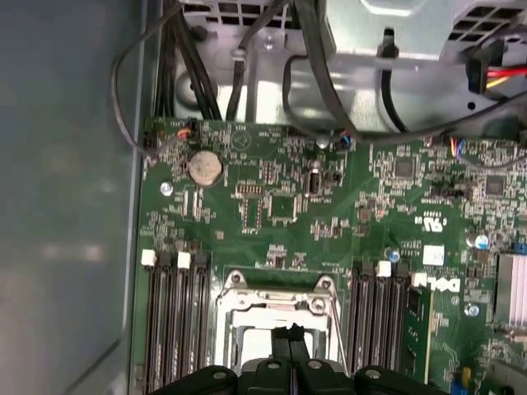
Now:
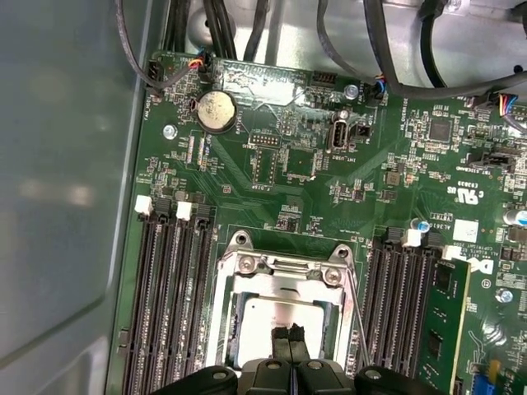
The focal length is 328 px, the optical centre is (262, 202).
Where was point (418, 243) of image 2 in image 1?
[389, 274]
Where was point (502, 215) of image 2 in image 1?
[465, 238]
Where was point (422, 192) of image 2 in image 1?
[392, 224]
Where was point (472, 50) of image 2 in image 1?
[429, 92]
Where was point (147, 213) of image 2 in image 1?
[152, 264]
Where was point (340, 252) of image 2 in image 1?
[323, 282]
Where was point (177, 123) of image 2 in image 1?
[172, 180]
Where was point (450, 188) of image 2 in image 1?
[416, 219]
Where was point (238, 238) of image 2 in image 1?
[233, 277]
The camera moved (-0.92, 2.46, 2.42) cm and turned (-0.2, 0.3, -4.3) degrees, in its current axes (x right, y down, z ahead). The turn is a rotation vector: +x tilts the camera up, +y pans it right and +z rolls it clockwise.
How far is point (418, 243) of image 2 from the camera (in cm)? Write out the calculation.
Same point in image 1: (389, 274)
Lens distortion: small
Without the rotation = (389, 274) rotated by (0.2, -0.3, 4.3) degrees = (381, 282)
Parallax in y = 282 − 243 = 39 px
Pixels from centre = 282 − 202 = 80 px
Depth = (focal length × move down − pixels from centre × move ahead) ÷ parallax = (328 × 2.46 − 80 × 2.42) ÷ 39 = (806.88 − 193.6) ÷ 39 = 613.28 ÷ 39 = 15.7 cm
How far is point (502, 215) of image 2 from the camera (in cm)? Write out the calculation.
Same point in image 1: (465, 238)
Lens distortion: small
Without the rotation = (465, 238) rotated by (0.2, -0.3, 4.3) degrees = (459, 252)
Parallax in x = 459 − 502 = -43 px
Pixels from centre = 459 − 262 = 197 px
Depth = (focal length × move right − pixels from centre × move ahead) ÷ parallax = (328 × (-0.92) − 197 × 2.42) ÷ (-43) = (-301.76 − 476.74) ÷ (-43) = -778.5 ÷ (-43) = 18.1 cm
